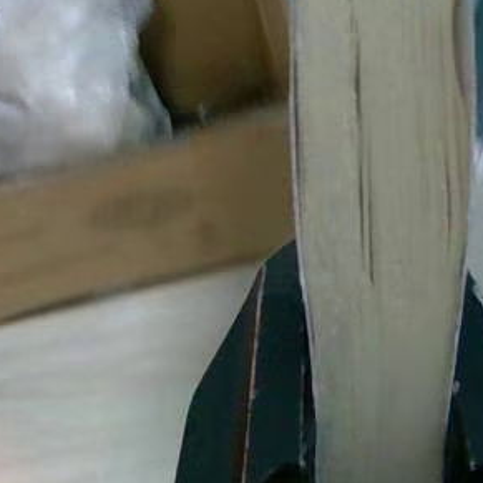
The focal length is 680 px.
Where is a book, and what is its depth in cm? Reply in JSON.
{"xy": [384, 85], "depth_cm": 6.8}
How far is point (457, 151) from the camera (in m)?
0.068
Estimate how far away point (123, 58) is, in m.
0.457
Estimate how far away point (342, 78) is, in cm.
6.9
